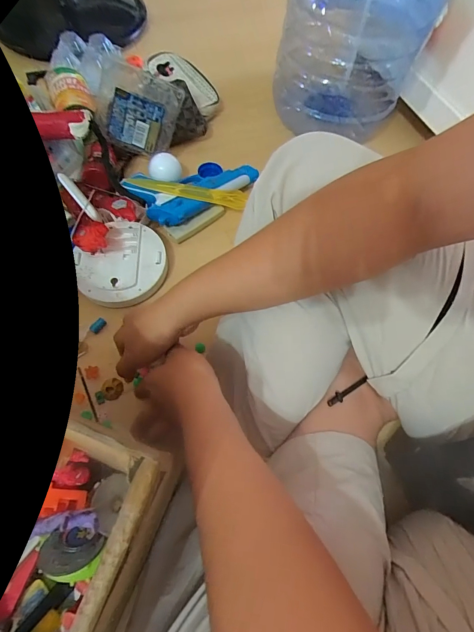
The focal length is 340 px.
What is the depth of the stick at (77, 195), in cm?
49.2
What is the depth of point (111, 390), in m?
0.428
